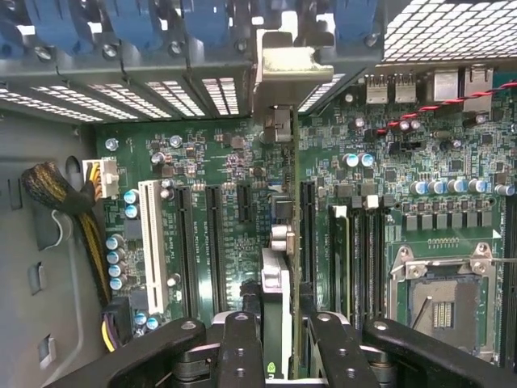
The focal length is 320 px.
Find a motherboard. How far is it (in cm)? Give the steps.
Pixel: (405, 213)
Opposite edges: (106, 224), (505, 227)
Size in pixels = sqrt((505 - 106)**2 + (227 - 224)**2) = 399 px
True size ~ 27.6 cm
Depth = focal length * true size / size in pixels = 320 * 27.6 / 399 = 22.1 cm
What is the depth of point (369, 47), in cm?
10.1
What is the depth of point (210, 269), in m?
0.217
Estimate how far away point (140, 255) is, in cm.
21.4
